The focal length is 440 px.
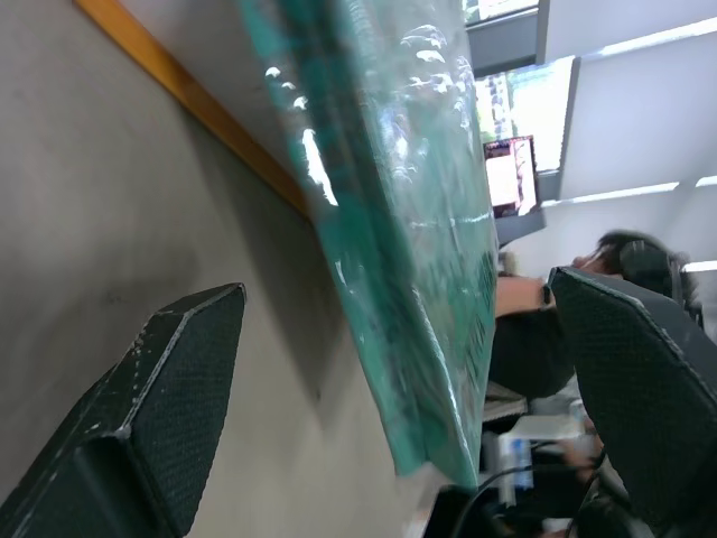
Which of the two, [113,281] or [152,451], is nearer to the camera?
[152,451]

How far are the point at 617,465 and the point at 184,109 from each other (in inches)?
5.01

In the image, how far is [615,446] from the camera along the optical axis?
0.076 m

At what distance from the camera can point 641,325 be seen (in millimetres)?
71

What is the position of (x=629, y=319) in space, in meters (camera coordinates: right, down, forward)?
(0.046, 0.008, 0.074)

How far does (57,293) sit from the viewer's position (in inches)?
3.25

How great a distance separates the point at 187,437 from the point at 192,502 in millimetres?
12

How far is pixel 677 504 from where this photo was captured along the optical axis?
0.206 ft

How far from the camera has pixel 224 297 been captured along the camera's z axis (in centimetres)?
8.9

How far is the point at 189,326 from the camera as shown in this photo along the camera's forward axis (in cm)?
7.3

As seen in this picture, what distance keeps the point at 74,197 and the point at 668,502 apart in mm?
116

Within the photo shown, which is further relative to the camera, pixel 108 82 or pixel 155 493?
pixel 108 82

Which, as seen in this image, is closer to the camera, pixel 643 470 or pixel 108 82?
pixel 643 470

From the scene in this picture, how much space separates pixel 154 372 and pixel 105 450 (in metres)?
0.011

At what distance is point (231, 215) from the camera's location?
0.131m

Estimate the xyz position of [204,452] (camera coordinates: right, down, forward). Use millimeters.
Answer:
(-27, 32, 77)

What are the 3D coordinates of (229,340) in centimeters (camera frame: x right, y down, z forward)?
(-2.7, 1.4, 9.2)

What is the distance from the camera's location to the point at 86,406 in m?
0.061

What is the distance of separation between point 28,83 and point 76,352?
0.051 meters

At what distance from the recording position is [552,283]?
10.7cm
